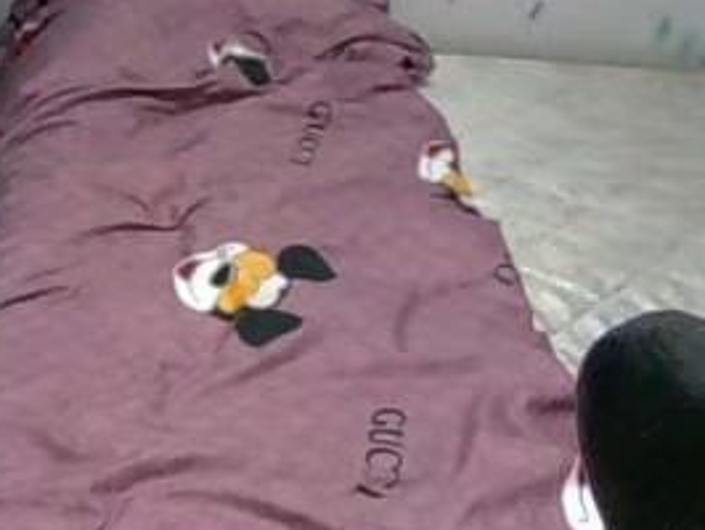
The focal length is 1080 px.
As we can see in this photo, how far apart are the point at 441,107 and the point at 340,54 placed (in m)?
0.140

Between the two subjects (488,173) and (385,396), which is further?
(488,173)

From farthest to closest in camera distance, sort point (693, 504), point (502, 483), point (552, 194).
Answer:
point (552, 194) → point (502, 483) → point (693, 504)

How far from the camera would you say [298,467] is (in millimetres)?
653

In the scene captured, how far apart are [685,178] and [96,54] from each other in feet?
2.096

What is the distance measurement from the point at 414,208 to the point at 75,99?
1.163 ft

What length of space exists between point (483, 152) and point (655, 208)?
185 millimetres

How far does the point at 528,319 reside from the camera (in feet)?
2.827

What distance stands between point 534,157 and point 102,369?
633 millimetres

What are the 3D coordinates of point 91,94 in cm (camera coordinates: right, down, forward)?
(-26.3, -17.2, 106.4)

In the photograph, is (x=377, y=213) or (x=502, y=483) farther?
(x=377, y=213)

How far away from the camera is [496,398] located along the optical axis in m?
0.744

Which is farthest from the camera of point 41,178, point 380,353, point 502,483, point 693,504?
point 41,178

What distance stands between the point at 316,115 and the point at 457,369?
1.443 feet

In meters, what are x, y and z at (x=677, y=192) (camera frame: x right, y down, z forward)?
(0.329, -0.074, 1.179)

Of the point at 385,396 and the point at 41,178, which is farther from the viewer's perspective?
the point at 41,178

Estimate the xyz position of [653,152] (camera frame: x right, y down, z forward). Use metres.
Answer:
(0.330, -0.124, 1.274)

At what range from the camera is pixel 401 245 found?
0.925 meters

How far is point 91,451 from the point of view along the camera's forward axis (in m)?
0.637

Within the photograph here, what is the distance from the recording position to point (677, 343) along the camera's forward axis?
94mm

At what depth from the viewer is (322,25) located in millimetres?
1275

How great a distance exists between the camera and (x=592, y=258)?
100.7cm

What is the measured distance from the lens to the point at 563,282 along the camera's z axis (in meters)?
0.956
